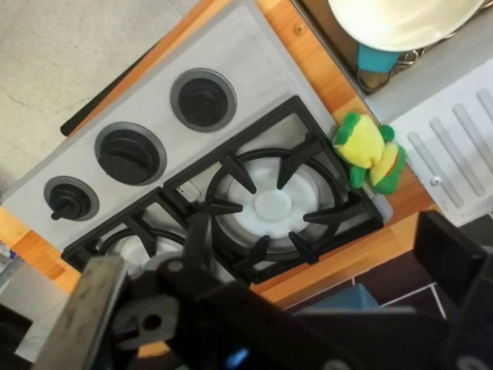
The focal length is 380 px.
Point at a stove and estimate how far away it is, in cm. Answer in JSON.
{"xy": [199, 172], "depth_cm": 29.9}
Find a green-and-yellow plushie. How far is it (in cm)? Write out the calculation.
Location: (363, 144)
Edges: (356, 188), (377, 126)
Size in pixels = sqrt((377 - 356)**2 + (188 - 126)**2) = 65 px
Physical size ~ 4.8 cm
Depth = focal length * physical size / size in pixels = 380 * 4.8 / 65 = 28.1 cm
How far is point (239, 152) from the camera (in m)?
0.292
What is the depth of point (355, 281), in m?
0.371
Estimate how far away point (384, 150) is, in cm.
28.5
